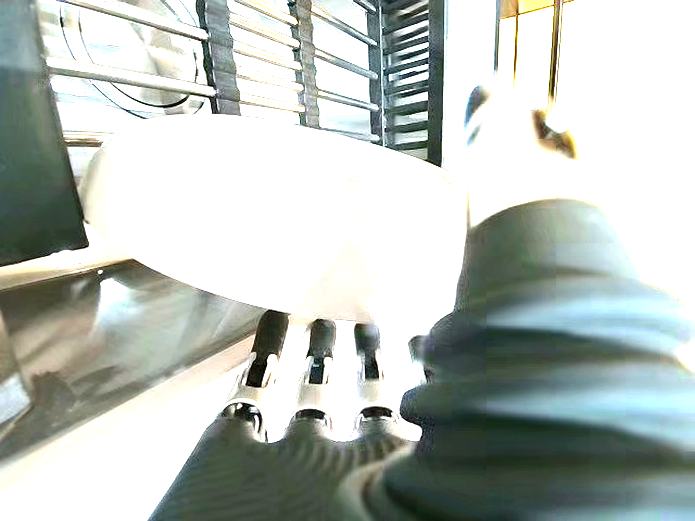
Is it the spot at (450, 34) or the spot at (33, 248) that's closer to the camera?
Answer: spot at (33, 248)
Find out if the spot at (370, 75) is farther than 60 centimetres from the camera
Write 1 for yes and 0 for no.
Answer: 0
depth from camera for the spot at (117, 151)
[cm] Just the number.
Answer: 9.5
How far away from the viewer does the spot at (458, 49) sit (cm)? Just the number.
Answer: 28.6
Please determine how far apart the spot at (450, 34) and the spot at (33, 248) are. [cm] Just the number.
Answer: 32.3
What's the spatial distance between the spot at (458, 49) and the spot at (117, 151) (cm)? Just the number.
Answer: 29.4
